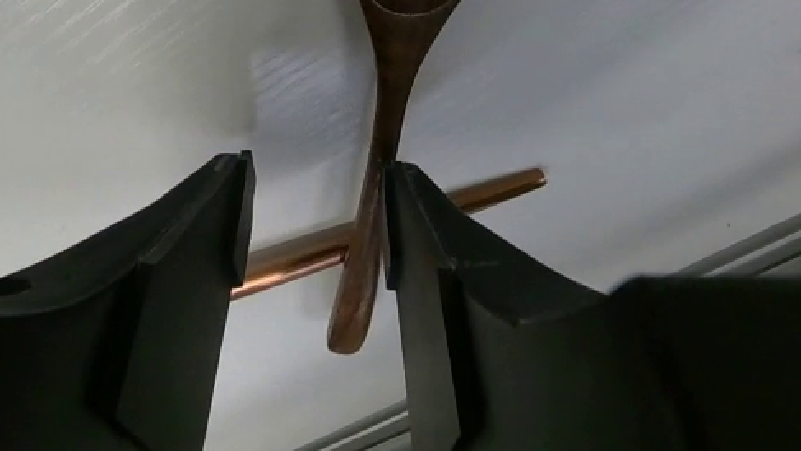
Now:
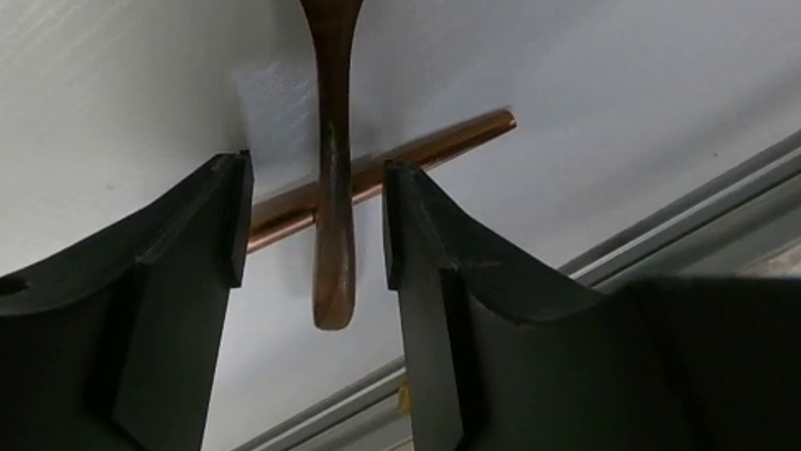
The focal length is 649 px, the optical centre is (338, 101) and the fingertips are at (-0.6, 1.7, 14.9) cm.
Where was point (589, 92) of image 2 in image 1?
[613, 156]
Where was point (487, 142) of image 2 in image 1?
[517, 196]
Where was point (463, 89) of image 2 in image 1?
[500, 144]
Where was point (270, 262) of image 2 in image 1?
[300, 293]
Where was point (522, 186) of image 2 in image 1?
[545, 239]
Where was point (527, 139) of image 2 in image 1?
[552, 195]
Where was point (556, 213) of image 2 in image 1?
[574, 260]
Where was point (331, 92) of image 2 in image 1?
[384, 136]
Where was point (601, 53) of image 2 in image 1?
[625, 120]
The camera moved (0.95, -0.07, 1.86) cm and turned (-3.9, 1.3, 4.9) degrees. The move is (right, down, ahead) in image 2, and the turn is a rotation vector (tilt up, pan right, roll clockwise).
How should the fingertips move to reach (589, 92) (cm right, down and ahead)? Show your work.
In image 1: (613, 156)
Lens distortion: small
With the camera's turn undone = (613, 156) rotated by (3.9, -1.3, -4.9) degrees = (597, 89)
Shift in x = 597 - 589 = 8 px, too small to triangulate
Estimated depth ≈ 15.6 cm
Right of the camera = (x - centre x) * depth / focal length = (589 - 338) * 15.6 / 649 = 6.0 cm
Down from the camera = (y - centre y) * depth / focal length = (92 - 101) * 15.6 / 649 = -0.2 cm
From the fingertips = (right, down, depth) - fingertips = (6.0, -0.2, 15.6) - (-0.6, 1.7, 14.9) = (6.6, -1.9, 0.7) cm
Would closing now pinch that exact spot? no
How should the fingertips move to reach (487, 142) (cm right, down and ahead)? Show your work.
In image 1: (517, 196)
Lens distortion: small
With the camera's turn undone = (517, 196) rotated by (3.9, -1.3, -4.9) degrees = (506, 136)
Shift in x = 506 - 487 = 19 px
Pixels from centre = 506 - 338 = 168 px
Depth = (focal length * move right - pixels from centre * move ahead) / shift = (649 * 0.95 - 168 * 1.86) / 19 = (616.55 - 312.48) / 19 = 304.07 / 19 = 16.0 cm
Right of the camera = (x - centre x) * depth / focal length = (487 - 338) * 16.0 / 649 = 3.7 cm
Down from the camera = (y - centre y) * depth / focal length = (142 - 101) * 16.0 / 649 = 1.0 cm
From the fingertips = (right, down, depth) - fingertips = (3.7, 1.0, 16.0) - (-0.6, 1.7, 14.9) = (4.3, -0.7, 1.1) cm
Would closing now pinch that exact spot? maybe
